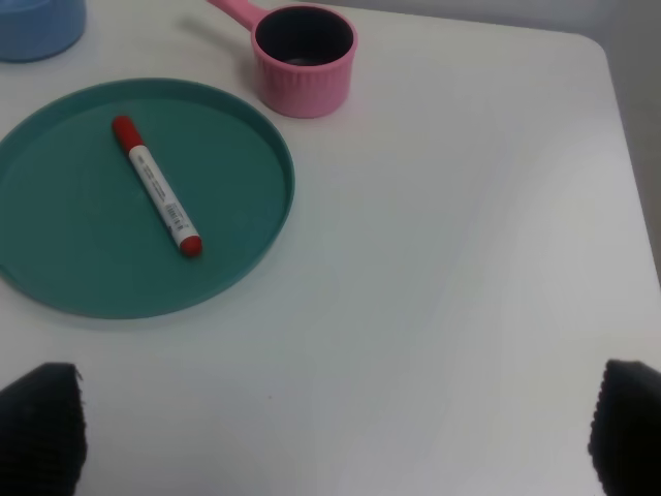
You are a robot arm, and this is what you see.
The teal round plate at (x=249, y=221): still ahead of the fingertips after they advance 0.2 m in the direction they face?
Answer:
Yep
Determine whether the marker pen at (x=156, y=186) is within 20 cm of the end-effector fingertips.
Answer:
Nope
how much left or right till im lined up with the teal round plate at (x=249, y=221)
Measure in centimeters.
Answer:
Left: 5.5 cm
